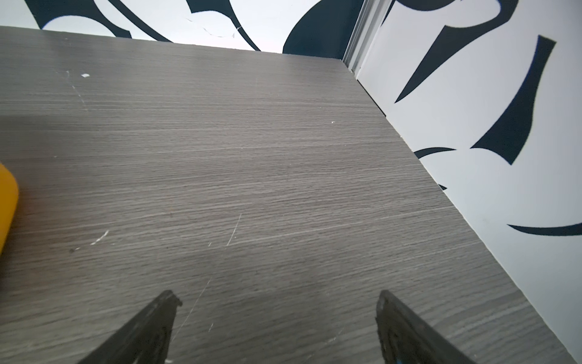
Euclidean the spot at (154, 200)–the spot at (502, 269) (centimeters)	31.6
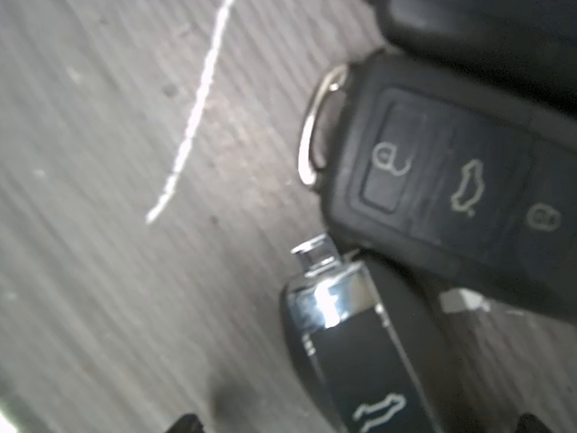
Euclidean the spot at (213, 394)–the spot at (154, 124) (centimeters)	6.3
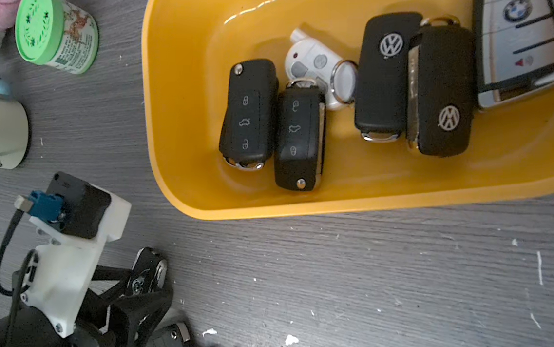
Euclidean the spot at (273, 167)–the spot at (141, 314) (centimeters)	13.9
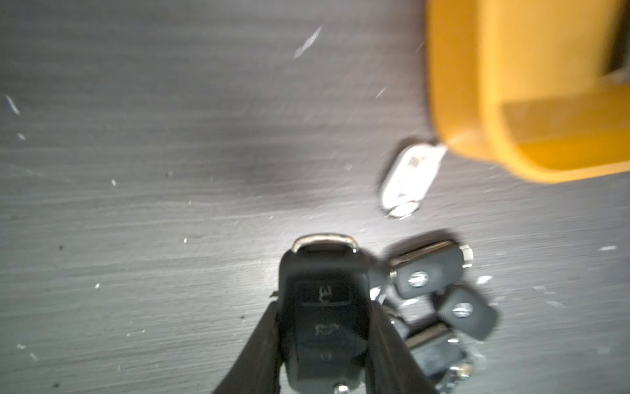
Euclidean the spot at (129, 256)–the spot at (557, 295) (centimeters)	38.1
